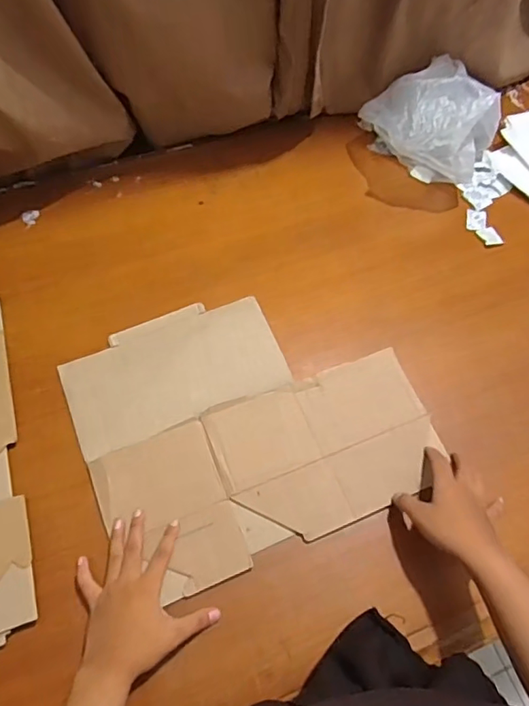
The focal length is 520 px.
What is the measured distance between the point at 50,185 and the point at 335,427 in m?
0.554

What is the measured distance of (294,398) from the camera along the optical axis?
0.639 metres

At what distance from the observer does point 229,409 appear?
627 mm

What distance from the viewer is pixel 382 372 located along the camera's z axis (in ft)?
2.133

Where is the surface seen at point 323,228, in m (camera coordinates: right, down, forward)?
(0.085, -0.181, 0.760)

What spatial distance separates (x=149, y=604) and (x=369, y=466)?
0.279 m

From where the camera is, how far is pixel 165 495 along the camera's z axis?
23.07 inches

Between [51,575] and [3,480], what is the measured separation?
0.116 m

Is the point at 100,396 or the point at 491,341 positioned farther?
the point at 491,341

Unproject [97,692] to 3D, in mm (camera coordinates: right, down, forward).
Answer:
(-137, 278, 428)

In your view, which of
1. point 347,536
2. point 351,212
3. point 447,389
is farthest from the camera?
point 351,212

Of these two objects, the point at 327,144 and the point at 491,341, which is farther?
the point at 327,144

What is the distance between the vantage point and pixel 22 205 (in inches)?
30.86

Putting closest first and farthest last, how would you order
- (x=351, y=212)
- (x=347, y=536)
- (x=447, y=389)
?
(x=347, y=536)
(x=447, y=389)
(x=351, y=212)

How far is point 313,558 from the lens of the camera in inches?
22.20

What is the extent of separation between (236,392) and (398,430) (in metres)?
0.200

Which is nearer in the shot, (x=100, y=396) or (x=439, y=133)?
(x=100, y=396)

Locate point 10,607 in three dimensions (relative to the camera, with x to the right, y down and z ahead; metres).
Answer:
(-0.253, 0.254, 0.522)

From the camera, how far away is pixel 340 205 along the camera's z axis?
0.777m

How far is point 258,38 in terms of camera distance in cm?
65.5

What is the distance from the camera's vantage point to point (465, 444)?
2.120 feet

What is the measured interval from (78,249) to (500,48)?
2.210ft

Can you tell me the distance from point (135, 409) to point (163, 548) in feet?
0.548
